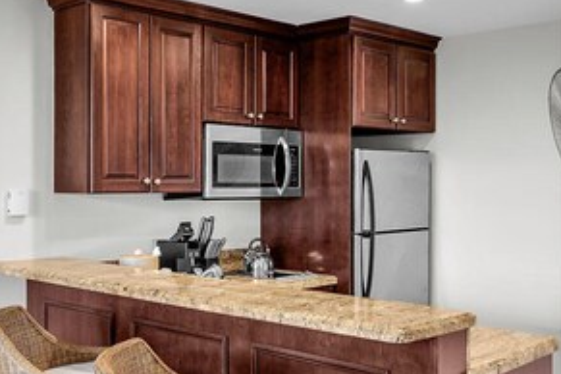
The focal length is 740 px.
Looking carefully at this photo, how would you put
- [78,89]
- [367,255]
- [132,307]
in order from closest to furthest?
1. [132,307]
2. [78,89]
3. [367,255]

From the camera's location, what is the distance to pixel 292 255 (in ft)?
14.7

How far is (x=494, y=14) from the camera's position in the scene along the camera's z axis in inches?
156

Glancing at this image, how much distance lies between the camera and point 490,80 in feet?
14.5

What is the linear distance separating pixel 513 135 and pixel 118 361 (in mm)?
3007

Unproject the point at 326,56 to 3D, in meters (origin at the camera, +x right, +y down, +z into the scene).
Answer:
(0.27, -0.76, 4.31)

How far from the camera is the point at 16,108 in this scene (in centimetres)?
351

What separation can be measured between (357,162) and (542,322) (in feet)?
4.59

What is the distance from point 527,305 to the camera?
427 centimetres

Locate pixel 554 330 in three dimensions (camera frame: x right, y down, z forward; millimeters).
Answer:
(1556, 815, 4169)

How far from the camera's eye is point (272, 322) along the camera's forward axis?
2303mm

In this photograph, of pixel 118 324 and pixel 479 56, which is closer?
pixel 118 324

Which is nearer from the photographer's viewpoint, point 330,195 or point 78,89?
point 78,89

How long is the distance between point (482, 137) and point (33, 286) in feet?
8.78

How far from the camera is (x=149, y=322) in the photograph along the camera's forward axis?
2.77 meters

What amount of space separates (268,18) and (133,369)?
101 inches

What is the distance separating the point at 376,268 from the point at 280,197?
2.28 ft

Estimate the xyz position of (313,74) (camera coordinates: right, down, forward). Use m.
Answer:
(0.20, -0.67, 4.38)

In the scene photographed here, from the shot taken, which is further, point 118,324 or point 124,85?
point 124,85

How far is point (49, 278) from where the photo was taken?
119 inches

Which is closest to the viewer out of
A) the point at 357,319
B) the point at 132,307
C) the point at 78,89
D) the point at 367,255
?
the point at 357,319

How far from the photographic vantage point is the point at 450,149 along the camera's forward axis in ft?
15.2

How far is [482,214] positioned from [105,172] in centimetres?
228
